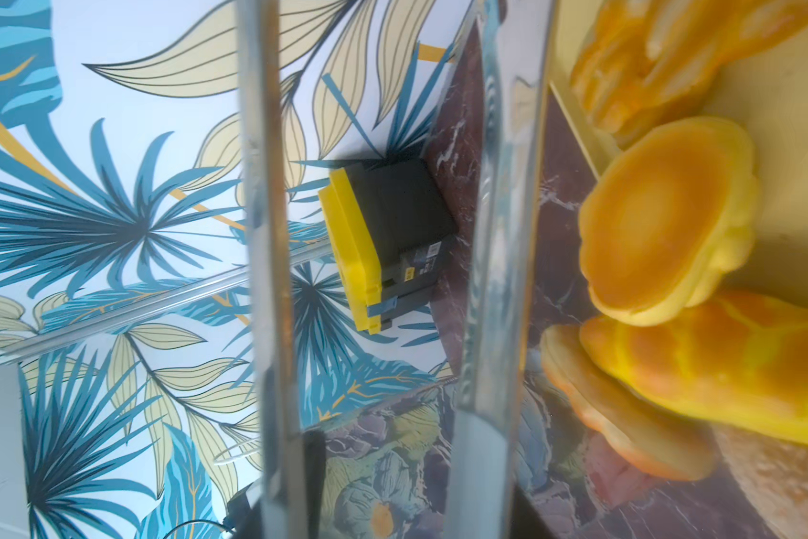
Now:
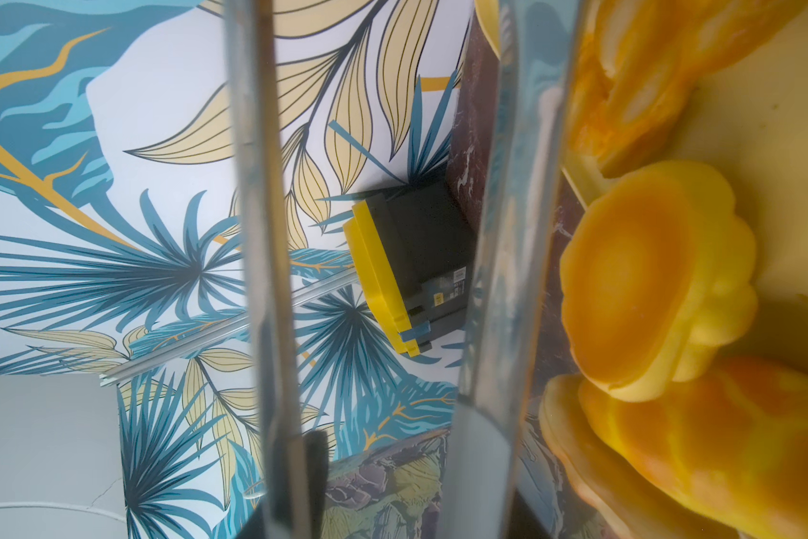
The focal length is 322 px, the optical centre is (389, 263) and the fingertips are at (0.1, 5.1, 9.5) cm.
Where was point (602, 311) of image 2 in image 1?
[625, 248]
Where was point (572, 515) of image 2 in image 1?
[559, 448]
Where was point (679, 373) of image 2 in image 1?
[694, 296]
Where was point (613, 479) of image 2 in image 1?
[615, 400]
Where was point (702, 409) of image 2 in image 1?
[705, 328]
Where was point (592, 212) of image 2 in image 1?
[620, 162]
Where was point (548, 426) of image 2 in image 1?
[553, 362]
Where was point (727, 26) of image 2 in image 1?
[778, 12]
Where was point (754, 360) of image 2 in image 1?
[743, 291]
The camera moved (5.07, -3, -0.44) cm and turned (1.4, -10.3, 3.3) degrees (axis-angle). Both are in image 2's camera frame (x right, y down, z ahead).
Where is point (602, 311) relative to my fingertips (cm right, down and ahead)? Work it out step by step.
In image 1: (625, 248)
Lens distortion: small
Corrected for the turn = (625, 248) rotated by (-1.4, 10.3, -3.3) degrees = (727, 236)
Shift in x = 727 − 602 = 125 px
Pixels from centre = 727 − 389 = 338 px
Depth = (focal length × move right − pixels from centre × move ahead) / shift = (322 × 5.07 − 338 × (-0.44)) / 125 = (1632.54 − (-148.72)) / 125 = 1781.26 / 125 = 14.3 cm
Right of the camera = (x − centre x) × depth / focal length = (602 − 389) × 14.3 / 322 = 9.5 cm
Down from the camera = (y − centre y) × depth / focal length = (311 − 263) × 14.3 / 322 = 2.1 cm
From the fingertips = (right, down, depth) − fingertips = (9.5, 2.1, 14.3) − (0.1, 5.1, 9.5) = (9.4, -3.0, 4.8) cm
If I closed now, would that point be between the fingertips? no
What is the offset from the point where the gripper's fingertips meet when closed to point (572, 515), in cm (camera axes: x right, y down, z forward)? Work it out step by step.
In image 1: (559, 448)
Lens distortion: small
Corrected for the turn = (559, 448) rotated by (-1.4, 10.3, -3.3) degrees = (658, 470)
Shift in x = 658 − 572 = 86 px
Pixels from centre = 658 − 389 = 269 px
Depth = (focal length × move right − pixels from centre × move ahead) / shift = (322 × 5.07 − 269 × (-0.44)) / 86 = (1632.54 − (-118.36)) / 86 = 1750.9 / 86 = 20.4 cm
Right of the camera ≈ 11.7 cm
Down from the camera ≈ 15.0 cm
From the fingertips = (right, down, depth) − fingertips = (11.7, 15.0, 20.4) − (0.1, 5.1, 9.5) = (11.6, 9.9, 10.9) cm
If I closed now, would that point be between the fingertips? no
